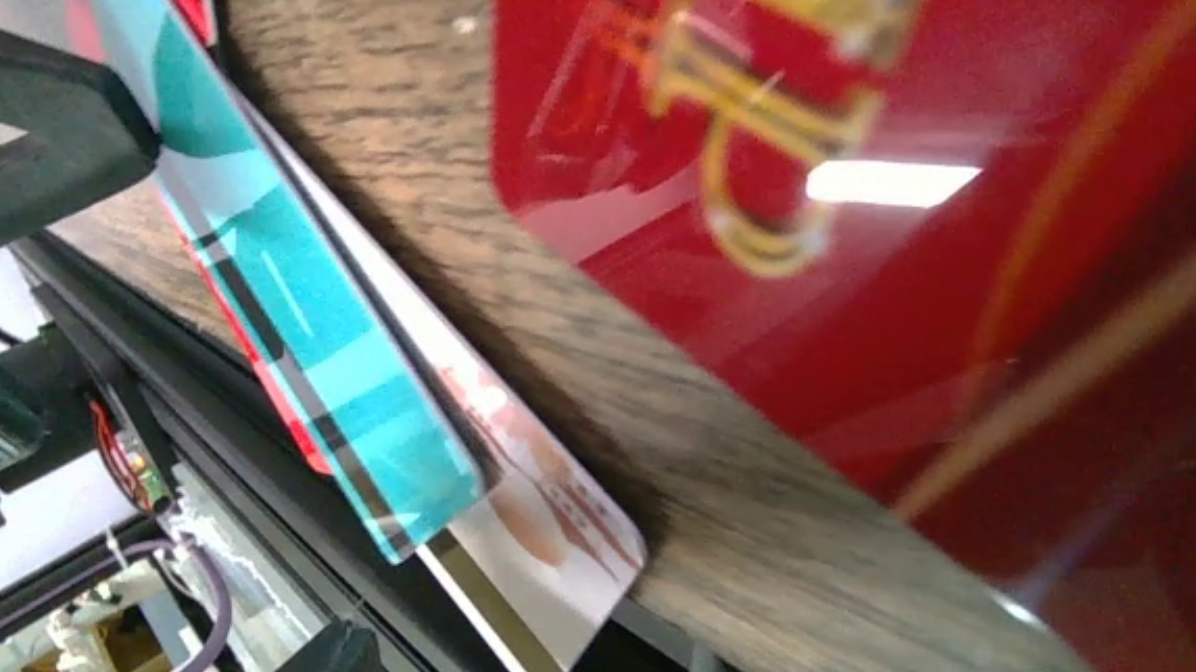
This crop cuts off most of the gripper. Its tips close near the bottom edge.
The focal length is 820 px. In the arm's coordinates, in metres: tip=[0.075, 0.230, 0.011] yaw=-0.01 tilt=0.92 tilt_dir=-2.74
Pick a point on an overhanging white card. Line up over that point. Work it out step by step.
Overhanging white card: at (535, 547)
Spot straight below the gripper: (547, 661)
Error right in the image ≈ -0.003 m
Error up in the image ≈ 0.020 m
Image right, in the arm's axes = (cos(yaw), sin(yaw)) = (cos(-0.01), sin(-0.01)) = (1.000, -0.010)
Image up, in the arm's axes = (-sin(yaw), cos(yaw)) = (0.010, 1.000)
Move = error right × image right + error up × image up = -0.003 × (1.000, -0.010) + 0.020 × (0.010, 1.000) = (-0.003, 0.020) m
Goal = tip + move = (0.075, 0.230) + (-0.003, 0.020) = (0.072, 0.250) m
Length of the move = √((-0.003)² + 0.020²) = 0.02022 m
Lined up before moving (within 0.02 m)? 0.02022 ≥ 0.02, so no
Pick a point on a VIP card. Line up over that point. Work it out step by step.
VIP card: at (842, 147)
Spot straight below the gripper: (547, 661)
Error right in the image ≈ 0.018 m
Error up in the image ≈ 0.073 m
Image right, in the arm's axes = (cos(yaw), sin(yaw)) = (cos(-0.01), sin(-0.01)) = (1.000, -0.010)
Image up, in the arm's axes = (-sin(yaw), cos(yaw)) = (0.010, 1.000)
Move = error right × image right + error up × image up = 0.018 × (1.000, -0.010) + 0.073 × (0.010, 1.000) = (0.019, 0.073) m
Goal = tip + move = (0.075, 0.230) + (0.019, 0.073) = (0.094, 0.303) m
Length of the move = √(0.019² + 0.073²) = 0.075 m
Lined up before moving (within 0.02 m)? 0.075 ≥ 0.02, so no
